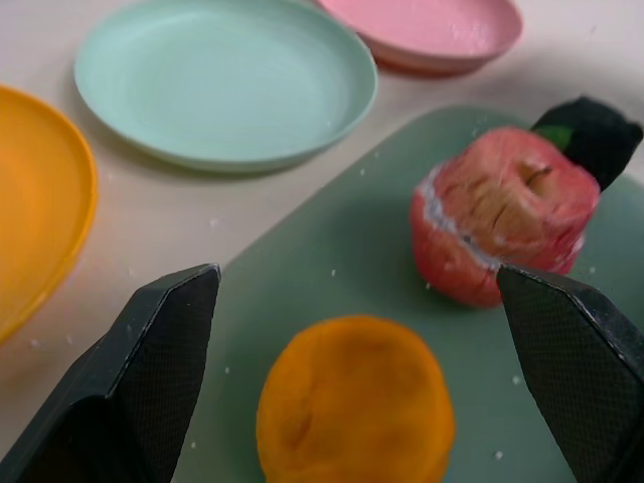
Along the camera's viewing axis, pixel (250, 41) is 31.3 cm out.
The camera depth at pixel (430, 190) is 18.0 cm.
Ranking pixel (282, 24) and pixel (408, 388) by depth, the farther comes out as pixel (282, 24).
From the camera's viewpoint, the farther of pixel (361, 451) and pixel (617, 429) is pixel (361, 451).
The z-distance from the camera to pixel (358, 426) is 11.2 cm.
The 3D distance between pixel (430, 190) and pixel (617, 429) comes to 13.0 cm.
